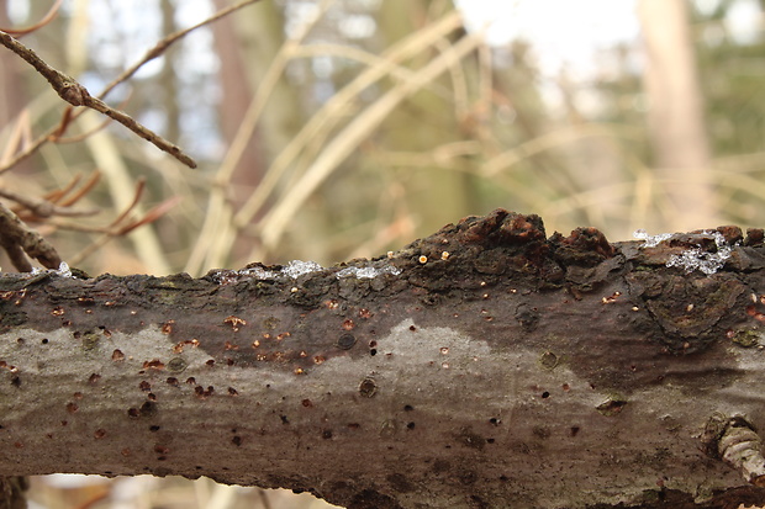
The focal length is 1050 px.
What distance is the ice crystal seen at x=703, y=256 from the camera at?
Answer:
Roughly 25.3 cm
